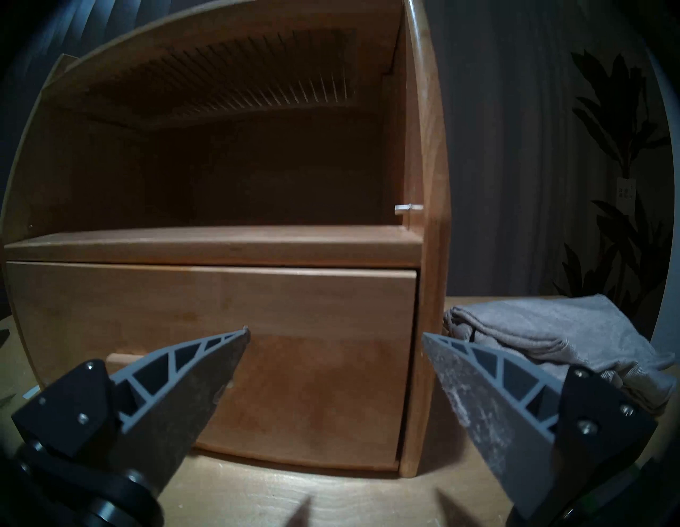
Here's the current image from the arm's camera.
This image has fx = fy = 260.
Of the spot at pixel (454, 146) and the spot at pixel (331, 329), which sits deeper in the scene?
the spot at pixel (454, 146)
Tell me the distance from the camera to the spot at pixel (233, 448). (in millimeters)
roughly 173 millimetres
Report the depth value at the spot at pixel (88, 255). (in millimeters)
roughly 150 millimetres
Please estimate how far the spot at pixel (233, 448) lies from the spot at pixel (88, 255). (in millimeters)
roughly 172 millimetres
How far is the spot at pixel (391, 460) from me, looking through this camera, in millimeters?
roughly 159 millimetres
camera to the spot at pixel (139, 318) distance pls
(in millimeters)
roughly 152 millimetres
Along the viewing direction, how far away is the spot at pixel (251, 450), in millimeters?
roughly 171 millimetres
